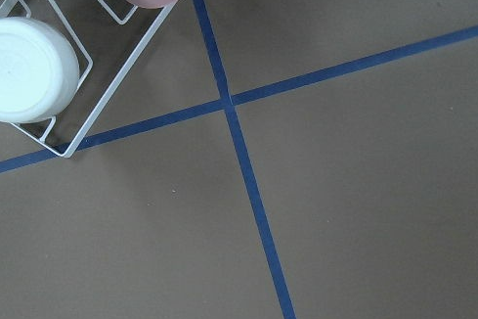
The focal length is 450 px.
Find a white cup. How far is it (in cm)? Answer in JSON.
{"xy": [17, 67], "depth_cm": 25.3}
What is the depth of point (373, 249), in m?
0.39
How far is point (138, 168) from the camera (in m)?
0.40
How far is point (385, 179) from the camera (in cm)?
39.0
